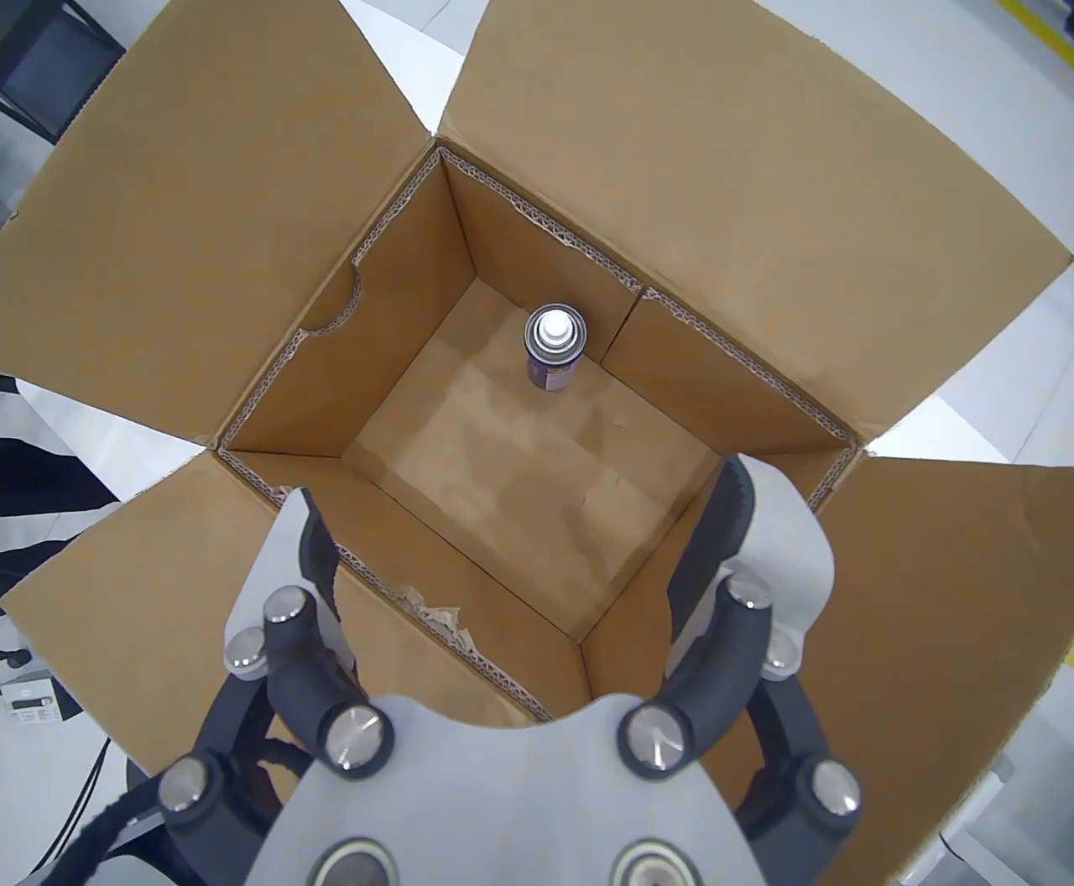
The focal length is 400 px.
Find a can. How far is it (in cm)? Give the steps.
Location: (553, 346)
Endpoints: (524, 339), (582, 354)
Apparent size = sqrt((582 - 524)**2 + (354 - 339)**2) = 60 px
Actual size ~ 4.3 cm
Depth = focal length * actual size / apparent size = 400 * 4.3 / 60 = 28.7 cm
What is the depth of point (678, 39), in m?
0.175
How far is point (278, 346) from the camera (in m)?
0.238
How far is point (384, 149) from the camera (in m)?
0.220
